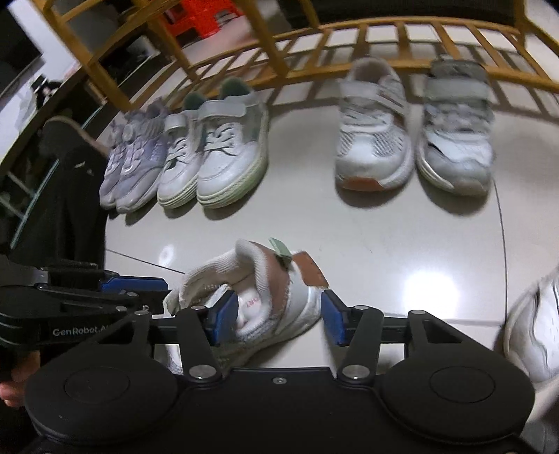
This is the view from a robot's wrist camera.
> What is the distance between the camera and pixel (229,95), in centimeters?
31.1
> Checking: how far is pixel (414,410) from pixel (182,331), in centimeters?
7.2
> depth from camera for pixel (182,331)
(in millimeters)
78
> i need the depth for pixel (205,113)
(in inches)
10.7
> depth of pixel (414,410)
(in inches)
1.5
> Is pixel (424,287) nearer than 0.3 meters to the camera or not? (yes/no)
yes
